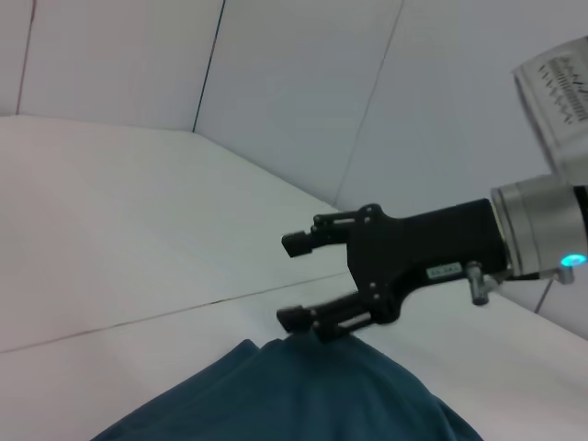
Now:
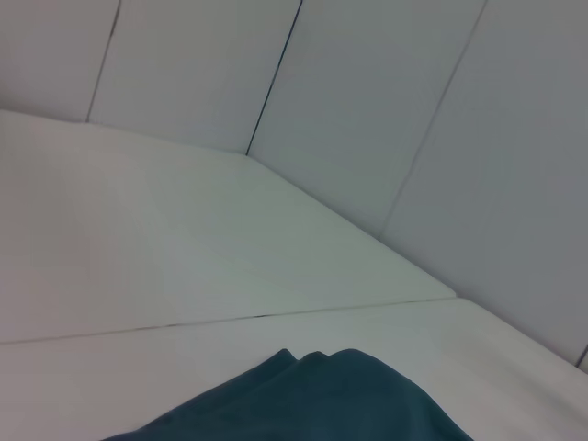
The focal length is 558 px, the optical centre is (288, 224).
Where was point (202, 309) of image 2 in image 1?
[154, 306]
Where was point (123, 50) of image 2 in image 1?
[45, 34]
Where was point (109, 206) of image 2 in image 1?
[46, 205]
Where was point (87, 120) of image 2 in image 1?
[17, 113]
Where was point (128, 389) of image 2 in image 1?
[78, 405]
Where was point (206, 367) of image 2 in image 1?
[162, 368]
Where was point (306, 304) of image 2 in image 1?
[264, 286]
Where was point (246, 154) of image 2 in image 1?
[192, 131]
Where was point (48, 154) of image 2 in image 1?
out of view
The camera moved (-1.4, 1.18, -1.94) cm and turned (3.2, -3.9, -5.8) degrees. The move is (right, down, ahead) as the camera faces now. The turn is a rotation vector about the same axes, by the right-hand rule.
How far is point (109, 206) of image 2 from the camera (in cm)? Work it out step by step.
Same point in image 1: (46, 205)
Lens distortion: small
Corrected for the turn = (46, 205) rotated by (-3.2, 3.9, 5.8) degrees = (92, 214)
Disparity in x = 92 - 109 = -17 px
Pixels from centre = 92 - 288 = -196 px
Depth = (focal length × move right - pixels from centre × move ahead) / disparity = (558 × (-1.4) - (-196) × (-1.94)) / (-17) = (-781.2 - 380.24) / (-17) = -1161.44 / (-17) = 68.3 cm
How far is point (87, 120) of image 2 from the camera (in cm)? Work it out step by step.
Same point in image 1: (17, 113)
Lens distortion: small
Corrected for the turn = (17, 113) rotated by (-3.2, 3.9, 5.8) degrees = (75, 124)
Disparity in x = 75 - 87 = -12 px
Pixels from centre = 75 - 288 = -213 px
Depth = (focal length × move right - pixels from centre × move ahead) / disparity = (558 × (-1.4) - (-213) × (-1.94)) / (-12) = (-781.2 - 413.22) / (-12) = -1194.42 / (-12) = 99.5 cm
